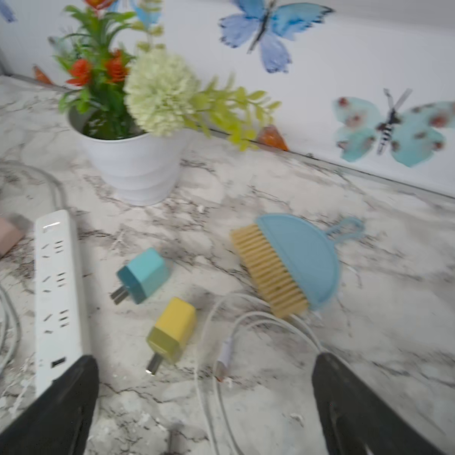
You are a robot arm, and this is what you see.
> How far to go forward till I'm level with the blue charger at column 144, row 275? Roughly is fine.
Approximately 14 cm.
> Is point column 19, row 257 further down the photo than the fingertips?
No.
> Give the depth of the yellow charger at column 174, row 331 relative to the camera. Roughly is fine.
Approximately 22 cm.
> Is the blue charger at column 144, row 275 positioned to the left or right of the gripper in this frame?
Left.
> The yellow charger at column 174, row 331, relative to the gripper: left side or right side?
Left.
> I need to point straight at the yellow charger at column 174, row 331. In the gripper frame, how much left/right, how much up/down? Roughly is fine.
Left by 2 cm and down by 9 cm.
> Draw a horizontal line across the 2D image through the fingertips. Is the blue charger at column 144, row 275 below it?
No.
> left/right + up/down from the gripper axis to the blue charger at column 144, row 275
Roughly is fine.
Left by 6 cm and down by 7 cm.
